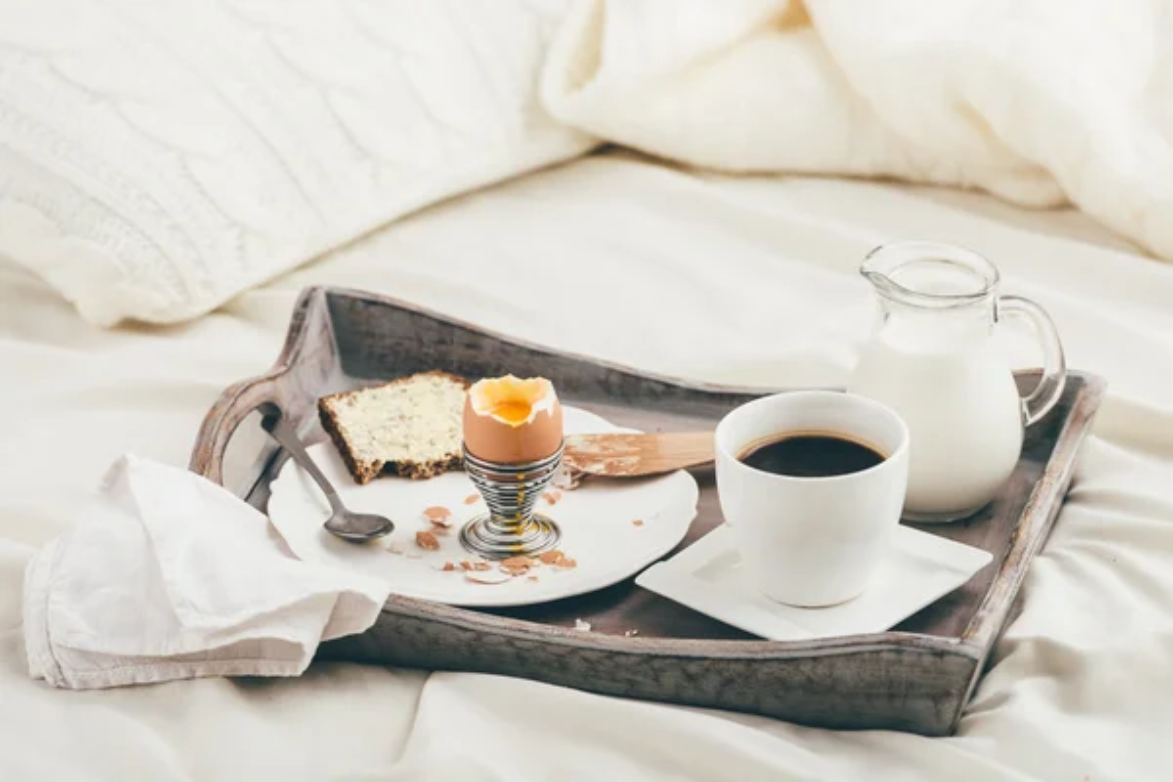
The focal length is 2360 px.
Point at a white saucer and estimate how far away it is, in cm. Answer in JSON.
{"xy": [421, 567], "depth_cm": 110.1}
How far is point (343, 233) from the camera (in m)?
1.496
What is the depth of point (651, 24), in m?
1.559
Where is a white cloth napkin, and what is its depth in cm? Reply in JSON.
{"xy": [180, 589], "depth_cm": 104.2}
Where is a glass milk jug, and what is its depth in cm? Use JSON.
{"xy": [951, 374], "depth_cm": 113.2}
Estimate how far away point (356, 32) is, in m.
1.525
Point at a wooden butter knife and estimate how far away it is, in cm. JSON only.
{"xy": [638, 452], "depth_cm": 117.2}
